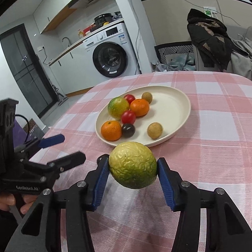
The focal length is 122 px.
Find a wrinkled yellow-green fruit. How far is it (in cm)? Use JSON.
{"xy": [132, 165], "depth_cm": 10.3}
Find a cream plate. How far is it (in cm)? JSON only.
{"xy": [175, 105], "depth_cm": 24.8}
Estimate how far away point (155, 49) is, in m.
1.357
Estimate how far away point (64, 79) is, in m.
1.922
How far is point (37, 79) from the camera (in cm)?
165.1
